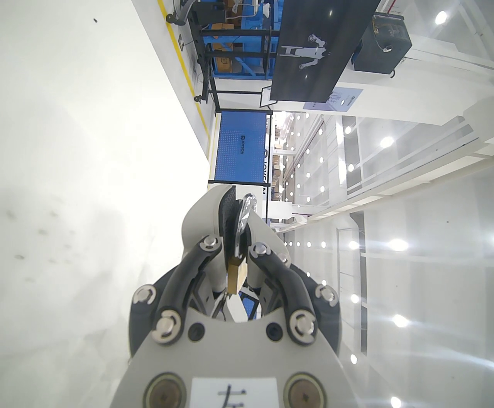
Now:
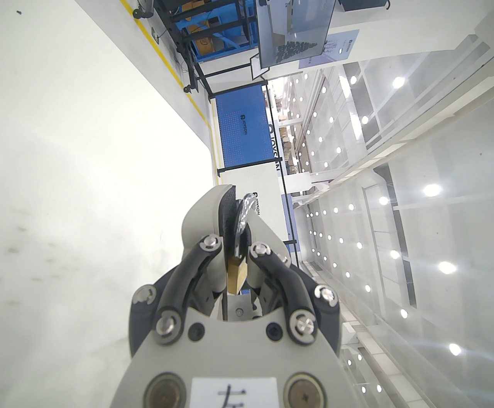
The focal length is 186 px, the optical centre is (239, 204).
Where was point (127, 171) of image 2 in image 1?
[143, 176]
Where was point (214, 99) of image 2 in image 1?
[219, 114]
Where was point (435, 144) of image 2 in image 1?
[407, 204]
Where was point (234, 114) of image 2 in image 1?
[235, 133]
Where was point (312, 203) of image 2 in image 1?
[288, 233]
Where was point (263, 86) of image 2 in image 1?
[267, 115]
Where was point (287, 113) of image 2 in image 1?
[283, 143]
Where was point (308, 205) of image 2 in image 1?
[284, 233]
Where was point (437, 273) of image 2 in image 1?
[390, 324]
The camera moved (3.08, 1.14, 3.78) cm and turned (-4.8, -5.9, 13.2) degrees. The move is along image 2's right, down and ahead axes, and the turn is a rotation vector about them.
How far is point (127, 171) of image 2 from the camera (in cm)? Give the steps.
Same point in image 1: (143, 176)
Lens distortion: small
With the camera's turn undone = (143, 176) rotated by (4.8, 5.9, -13.2) degrees = (160, 182)
Disparity in x = 160 - 127 = 33 px
Pixels from centre = 160 - 239 = -79 px
Depth = (focal length · move right - pixels from centre · move ahead) / disparity = (186 · 3.08 - (-79) · 3.78) / 33 = (572.88 - (-298.62)) / 33 = 871.5 / 33 = 26.4 cm
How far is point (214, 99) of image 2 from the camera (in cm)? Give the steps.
Same point in image 1: (219, 114)
Lens distortion: small
With the camera's turn undone = (219, 114) rotated by (4.8, 5.9, -13.2) degrees = (215, 100)
Disparity in x = 215 - 214 = 1 px, too small to triangulate
Depth ≈ 340.8 cm
